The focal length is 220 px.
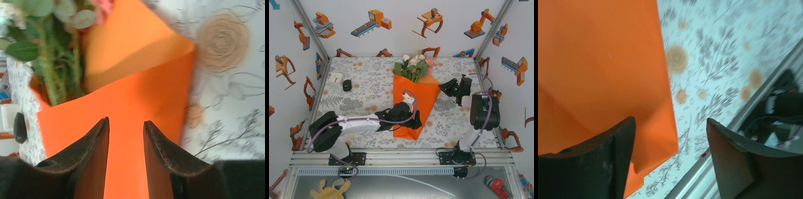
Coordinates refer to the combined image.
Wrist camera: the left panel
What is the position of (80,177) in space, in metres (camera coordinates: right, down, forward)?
(-0.015, 0.023, 0.064)

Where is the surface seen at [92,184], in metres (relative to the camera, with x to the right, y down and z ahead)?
(-0.016, 0.033, 0.086)

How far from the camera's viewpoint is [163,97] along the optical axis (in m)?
0.178

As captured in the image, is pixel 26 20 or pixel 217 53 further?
pixel 26 20

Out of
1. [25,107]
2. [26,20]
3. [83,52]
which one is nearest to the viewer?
[26,20]

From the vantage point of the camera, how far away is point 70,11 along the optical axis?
0.231 m

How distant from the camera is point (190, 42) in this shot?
6.33 inches

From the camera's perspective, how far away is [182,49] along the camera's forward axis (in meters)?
0.168

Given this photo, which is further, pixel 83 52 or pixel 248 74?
pixel 83 52

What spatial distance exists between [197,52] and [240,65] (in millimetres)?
34

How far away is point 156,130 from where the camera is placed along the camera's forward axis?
121 mm

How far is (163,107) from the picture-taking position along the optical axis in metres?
0.182

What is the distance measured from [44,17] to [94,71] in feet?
0.273

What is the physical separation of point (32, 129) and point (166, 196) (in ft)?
2.007

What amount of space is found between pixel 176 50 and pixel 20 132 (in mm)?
619

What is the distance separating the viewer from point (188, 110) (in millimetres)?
172

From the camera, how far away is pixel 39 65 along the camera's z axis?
0.934 ft
